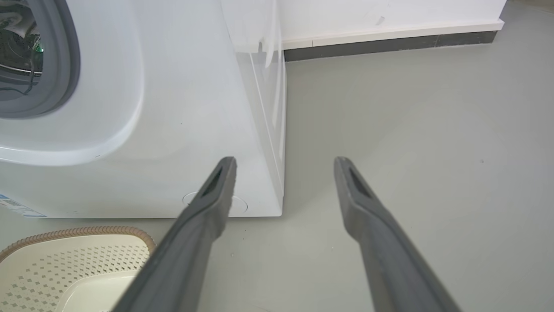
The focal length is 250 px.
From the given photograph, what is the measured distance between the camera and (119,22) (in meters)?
0.21

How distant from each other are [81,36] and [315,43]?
0.72 meters

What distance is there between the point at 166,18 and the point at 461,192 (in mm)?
576

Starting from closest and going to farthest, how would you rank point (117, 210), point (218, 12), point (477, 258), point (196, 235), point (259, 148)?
point (196, 235) < point (218, 12) < point (259, 148) < point (477, 258) < point (117, 210)

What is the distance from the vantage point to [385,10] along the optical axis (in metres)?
0.71

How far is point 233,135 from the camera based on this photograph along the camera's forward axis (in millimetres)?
297

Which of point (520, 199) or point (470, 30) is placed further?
point (470, 30)

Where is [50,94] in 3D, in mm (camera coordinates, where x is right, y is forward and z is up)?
(-262, 277, 71)

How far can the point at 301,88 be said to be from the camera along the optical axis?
0.77 meters

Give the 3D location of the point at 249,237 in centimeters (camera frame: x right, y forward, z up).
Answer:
(-5.5, 50.0, -16.3)

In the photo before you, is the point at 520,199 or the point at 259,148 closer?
the point at 259,148

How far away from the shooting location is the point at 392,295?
0.197 feet

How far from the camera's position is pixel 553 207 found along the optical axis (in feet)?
1.43

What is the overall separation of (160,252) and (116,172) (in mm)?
371

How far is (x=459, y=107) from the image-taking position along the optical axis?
0.62m

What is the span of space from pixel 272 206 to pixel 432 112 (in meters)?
0.49

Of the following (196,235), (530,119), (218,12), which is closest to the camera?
(196,235)

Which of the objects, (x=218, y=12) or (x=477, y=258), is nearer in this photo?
(x=218, y=12)

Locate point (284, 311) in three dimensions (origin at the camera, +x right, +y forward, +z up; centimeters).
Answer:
(1.2, 41.2, -25.9)

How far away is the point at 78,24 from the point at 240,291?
1.442ft

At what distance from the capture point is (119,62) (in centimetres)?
24.5

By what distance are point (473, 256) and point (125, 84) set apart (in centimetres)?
58.4

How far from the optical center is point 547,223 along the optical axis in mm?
422
